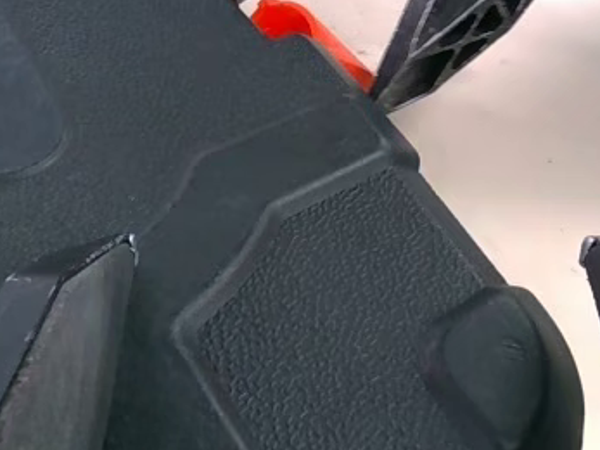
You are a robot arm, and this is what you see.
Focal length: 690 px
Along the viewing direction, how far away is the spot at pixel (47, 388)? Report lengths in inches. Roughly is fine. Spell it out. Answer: three inches
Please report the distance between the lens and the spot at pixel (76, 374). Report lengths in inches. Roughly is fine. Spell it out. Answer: three inches
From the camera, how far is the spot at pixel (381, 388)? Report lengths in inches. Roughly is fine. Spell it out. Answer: four inches
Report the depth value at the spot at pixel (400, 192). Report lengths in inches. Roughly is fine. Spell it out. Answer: five inches
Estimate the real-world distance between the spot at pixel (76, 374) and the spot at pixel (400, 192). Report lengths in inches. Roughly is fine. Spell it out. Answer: three inches
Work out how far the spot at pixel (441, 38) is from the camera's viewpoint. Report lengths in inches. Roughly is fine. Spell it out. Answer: six inches
